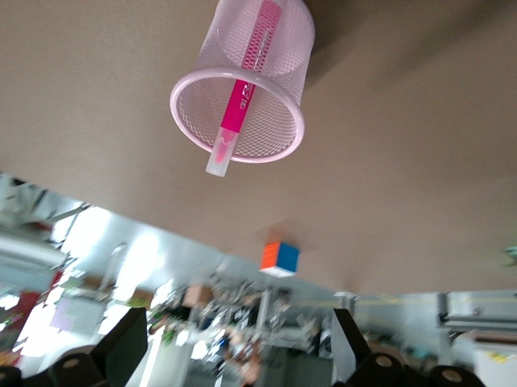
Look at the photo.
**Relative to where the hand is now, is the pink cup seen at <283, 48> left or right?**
Right, as far as I can tell.

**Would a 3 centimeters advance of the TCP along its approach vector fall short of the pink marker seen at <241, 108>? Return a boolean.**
True

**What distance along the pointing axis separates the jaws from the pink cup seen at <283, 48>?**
Roughly 33 millimeters.

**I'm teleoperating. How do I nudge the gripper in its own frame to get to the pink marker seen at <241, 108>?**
Move the gripper 3 millimeters left, 119 millimeters up and 67 millimeters forward.

